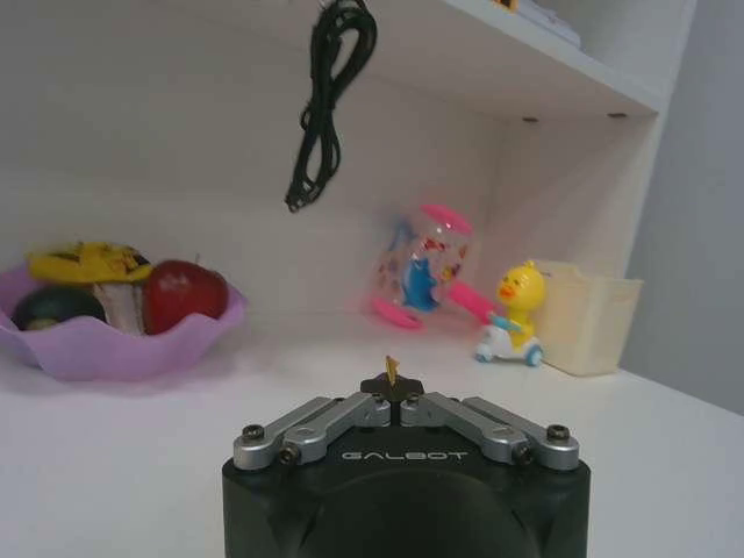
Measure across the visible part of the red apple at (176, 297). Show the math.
Actual span ≈ 7.2 cm
Opposite edges: (143, 297), (227, 297)
Span in pixels = 227 - 143 = 84 px
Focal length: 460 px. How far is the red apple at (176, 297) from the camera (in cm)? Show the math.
Depth = focal length * actual span / span in pixels = 460 * 7.2 / 84 = 39.4 cm
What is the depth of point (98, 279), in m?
0.40
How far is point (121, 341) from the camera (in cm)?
32.9
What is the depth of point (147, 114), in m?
0.49
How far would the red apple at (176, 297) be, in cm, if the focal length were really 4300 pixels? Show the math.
Depth = focal length * actual span / span in pixels = 4300 * 7.2 / 84 = 368.6 cm
